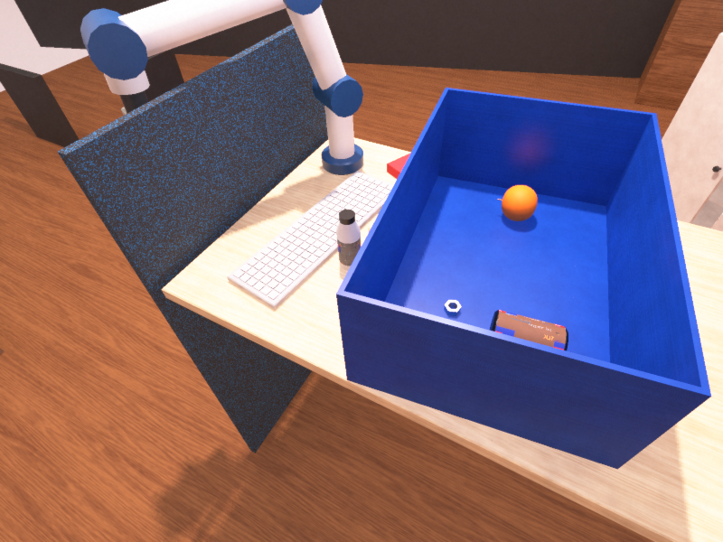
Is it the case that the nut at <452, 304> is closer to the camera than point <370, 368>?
no

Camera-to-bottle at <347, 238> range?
77.0 cm

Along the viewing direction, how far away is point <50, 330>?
190.2 cm

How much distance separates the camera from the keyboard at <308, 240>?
87.6 cm

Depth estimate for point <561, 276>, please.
80.2 cm

